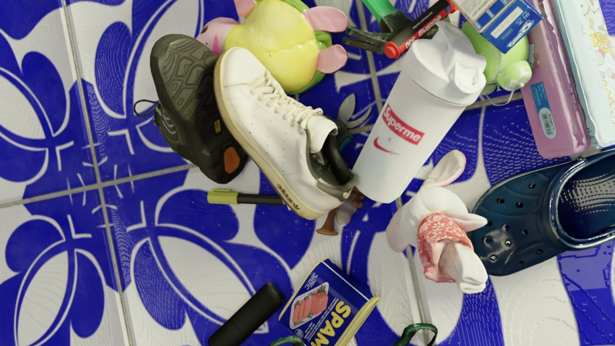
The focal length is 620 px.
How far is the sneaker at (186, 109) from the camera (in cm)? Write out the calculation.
Edge pixels: (172, 34), (217, 183)
Physical size parallel to the image plane ≈ 21.6 cm
Size in the image = √((217 - 172)² + (183 - 34)²) = 156 px
Depth = focal length × physical size / size in the image = 620 × 21.6 / 156 = 85.8 cm
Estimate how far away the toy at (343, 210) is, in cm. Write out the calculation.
Edge pixels: (360, 191), (321, 234)
Physical size parallel to the image plane ≈ 7.8 cm
Size in the image = √((360 - 321)² + (234 - 191)²) = 58 px
Depth = focal length × physical size / size in the image = 620 × 7.8 / 58 = 83.4 cm
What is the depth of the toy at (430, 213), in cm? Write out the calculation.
Edge pixels: (461, 152), (461, 291)
Physical size parallel to the image plane ≈ 16.3 cm
Size in the image = 291 - 152 = 139 px
Depth = focal length × physical size / size in the image = 620 × 16.3 / 139 = 72.7 cm
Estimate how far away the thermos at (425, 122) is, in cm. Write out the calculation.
Edge pixels: (470, 41), (356, 186)
Physical size parallel to the image plane ≈ 21.9 cm
Size in the image = √((470 - 356)² + (186 - 41)²) = 184 px
Depth = focal length × physical size / size in the image = 620 × 21.9 / 184 = 73.8 cm
